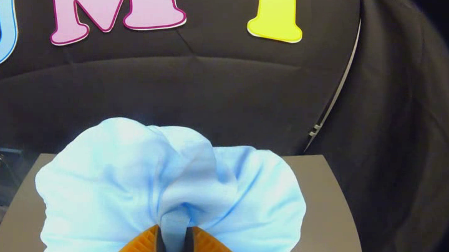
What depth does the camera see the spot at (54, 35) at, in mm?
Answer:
The camera is 333 millimeters from the spot at (54, 35).
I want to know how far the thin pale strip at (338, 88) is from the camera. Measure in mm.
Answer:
That's 573 millimeters.
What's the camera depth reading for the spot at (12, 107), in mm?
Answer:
It's 396 millimeters away.
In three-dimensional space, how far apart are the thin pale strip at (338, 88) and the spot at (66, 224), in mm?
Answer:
My estimate is 715 millimeters.
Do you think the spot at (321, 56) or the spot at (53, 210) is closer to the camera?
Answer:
That would be the spot at (53, 210).
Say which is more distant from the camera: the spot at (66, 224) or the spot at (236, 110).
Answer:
The spot at (236, 110) is the farther one.
